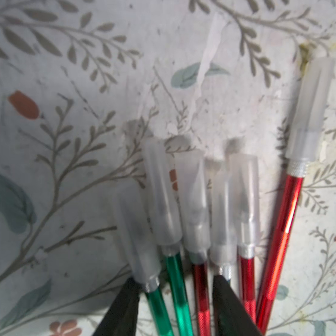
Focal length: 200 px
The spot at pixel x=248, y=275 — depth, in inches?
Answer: 4.1 in
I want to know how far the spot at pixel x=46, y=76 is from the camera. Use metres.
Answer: 0.068 m
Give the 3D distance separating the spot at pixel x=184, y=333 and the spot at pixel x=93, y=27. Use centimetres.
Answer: 13.2 cm
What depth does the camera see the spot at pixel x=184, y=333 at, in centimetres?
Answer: 10.2 cm
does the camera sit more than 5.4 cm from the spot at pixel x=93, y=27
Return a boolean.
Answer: true
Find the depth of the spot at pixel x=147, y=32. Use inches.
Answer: 2.8 in
